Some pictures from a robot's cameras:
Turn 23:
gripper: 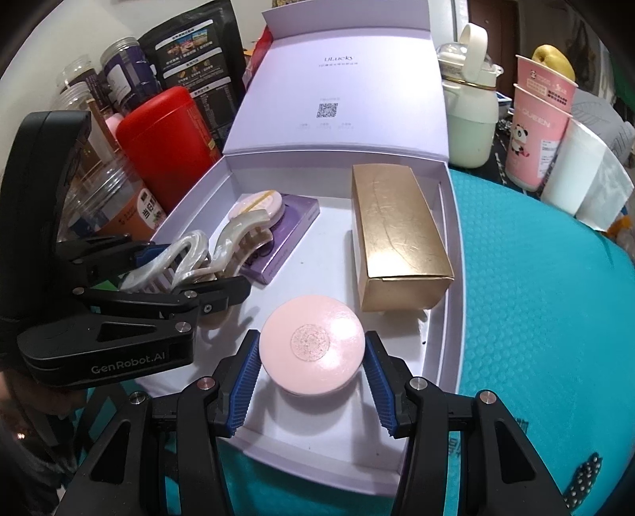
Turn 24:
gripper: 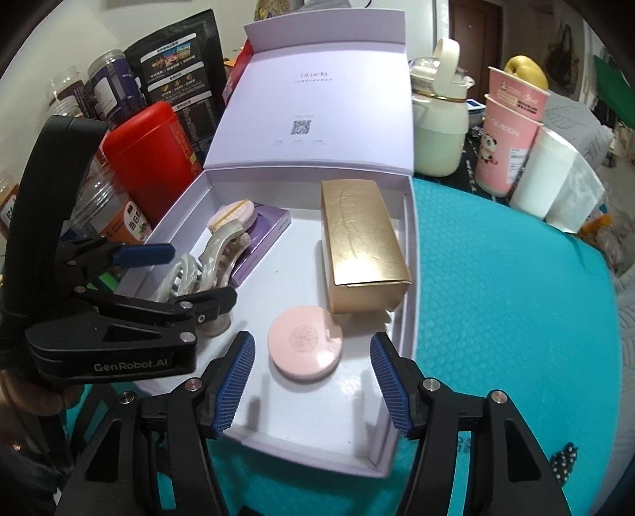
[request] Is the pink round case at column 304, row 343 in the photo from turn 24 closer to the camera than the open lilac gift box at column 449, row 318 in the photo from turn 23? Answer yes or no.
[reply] No
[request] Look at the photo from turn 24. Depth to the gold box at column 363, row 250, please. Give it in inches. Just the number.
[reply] 5.6
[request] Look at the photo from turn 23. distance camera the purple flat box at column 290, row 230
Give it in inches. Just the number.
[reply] 7.8
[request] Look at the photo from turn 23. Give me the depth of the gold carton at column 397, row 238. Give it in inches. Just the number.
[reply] 4.7
